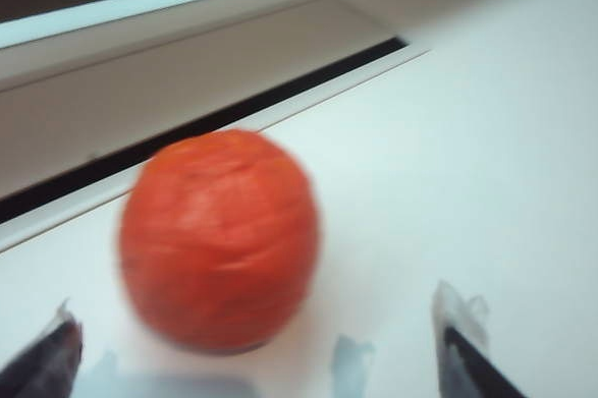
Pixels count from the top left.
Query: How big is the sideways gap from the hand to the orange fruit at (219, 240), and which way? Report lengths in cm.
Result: My estimate is 1.4 cm left.
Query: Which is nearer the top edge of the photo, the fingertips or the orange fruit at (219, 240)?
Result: The orange fruit at (219, 240) is closer to the top edge than the fingertips.
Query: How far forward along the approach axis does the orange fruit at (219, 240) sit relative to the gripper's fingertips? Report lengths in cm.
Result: Roughly 4.0 cm.
